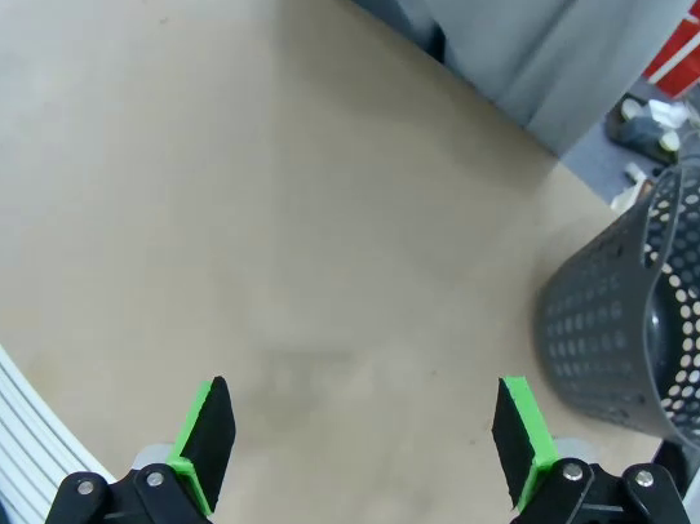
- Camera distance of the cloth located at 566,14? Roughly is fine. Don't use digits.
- thirty-five centimetres
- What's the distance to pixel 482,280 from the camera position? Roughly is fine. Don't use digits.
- forty-eight centimetres
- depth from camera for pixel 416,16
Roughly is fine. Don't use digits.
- fifty-one centimetres
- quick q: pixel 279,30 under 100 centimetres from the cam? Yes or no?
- yes
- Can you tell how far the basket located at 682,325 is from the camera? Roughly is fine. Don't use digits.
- forty-six centimetres
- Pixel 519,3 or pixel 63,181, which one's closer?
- pixel 519,3
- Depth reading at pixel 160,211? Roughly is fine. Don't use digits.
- forty-six centimetres
